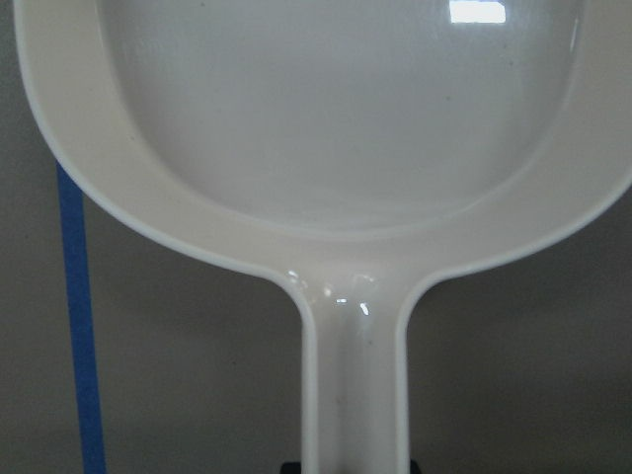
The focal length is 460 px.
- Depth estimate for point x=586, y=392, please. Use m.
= 0.214
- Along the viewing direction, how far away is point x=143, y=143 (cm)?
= 17.9
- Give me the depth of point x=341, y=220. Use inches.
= 7.3
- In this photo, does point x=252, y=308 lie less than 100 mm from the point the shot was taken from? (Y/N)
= N
